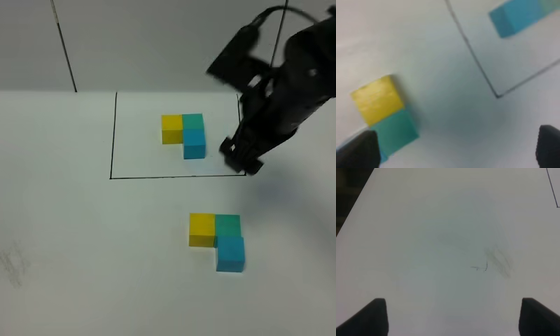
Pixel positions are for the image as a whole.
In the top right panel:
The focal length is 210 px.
As the crow flies, the point at column 355, row 74 to the teal-green block at column 396, row 134 is 3.5 inches.
Seen from the camera, the teal-green block at column 396, row 134 lies at a depth of 8.8 inches.
Weighing the point at column 454, row 128 against the point at column 392, row 97 for camera distance, the nearer is the point at column 392, row 97.
Measured in 3D, the distance from the yellow block at column 377, row 99 to the point at column 355, row 54 is 2.6 inches.
The straight-line distance between the point at column 392, row 97 and the point at column 370, row 87 is 1.0 inches.
Of the point at column 501, row 128 and the point at column 353, row 18, the one with the larger depth is the point at column 501, row 128.
In this image, the depth of the yellow block at column 377, row 99 is roughly 9.0 inches.
